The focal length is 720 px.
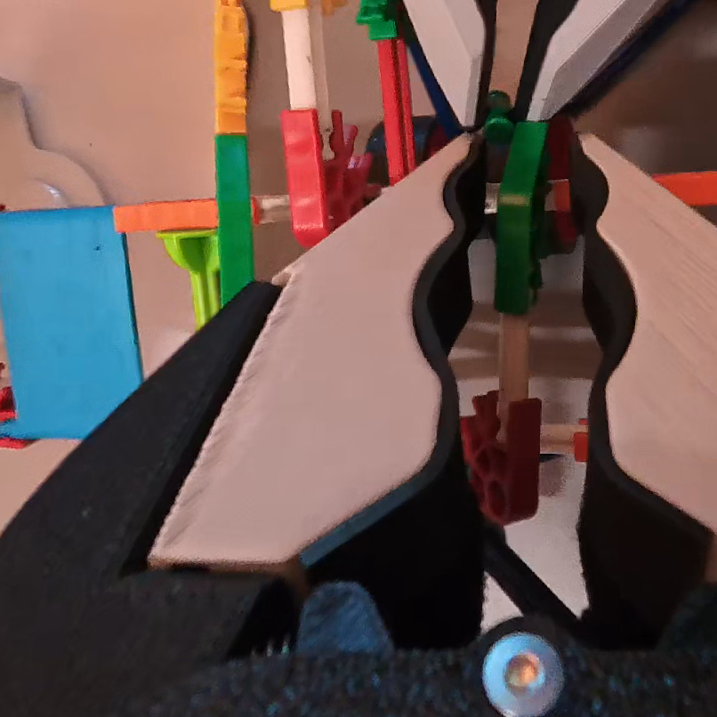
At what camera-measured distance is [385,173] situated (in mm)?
162

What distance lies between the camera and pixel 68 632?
70 mm

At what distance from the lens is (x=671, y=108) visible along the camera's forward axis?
0.194m

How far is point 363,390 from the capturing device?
0.083m

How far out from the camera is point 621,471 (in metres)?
0.070

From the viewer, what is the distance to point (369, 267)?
99 millimetres

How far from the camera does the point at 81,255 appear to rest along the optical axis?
182mm

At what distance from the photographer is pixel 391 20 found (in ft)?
0.462
